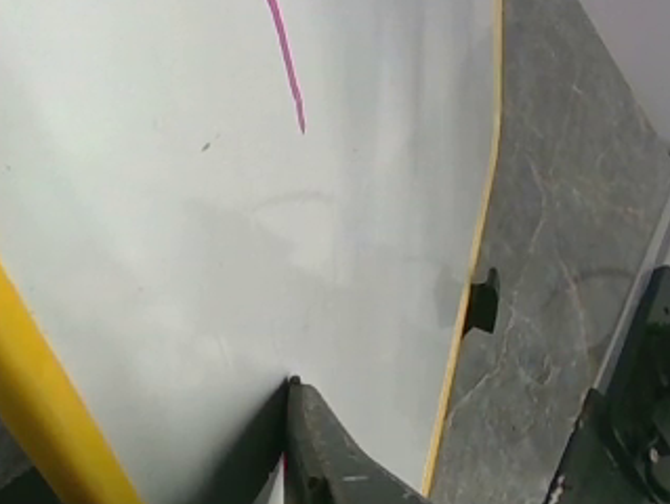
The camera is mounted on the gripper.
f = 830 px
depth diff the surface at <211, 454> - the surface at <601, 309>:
-17.1 inches.
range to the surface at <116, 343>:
3.5 inches.
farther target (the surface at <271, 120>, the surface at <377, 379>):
The surface at <377, 379>.
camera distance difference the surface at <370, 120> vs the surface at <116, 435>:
4.6 inches.
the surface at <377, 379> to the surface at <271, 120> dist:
4.5 inches.
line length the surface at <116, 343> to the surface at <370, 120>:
5.1 inches.
